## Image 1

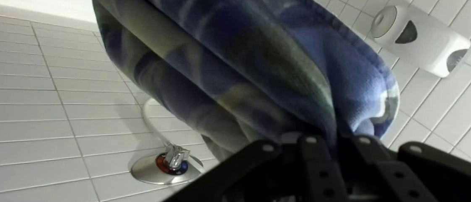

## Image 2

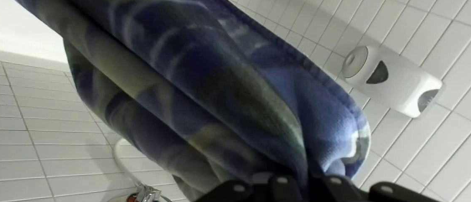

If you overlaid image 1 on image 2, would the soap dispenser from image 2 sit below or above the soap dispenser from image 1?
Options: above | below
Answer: below
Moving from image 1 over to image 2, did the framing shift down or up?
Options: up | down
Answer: up
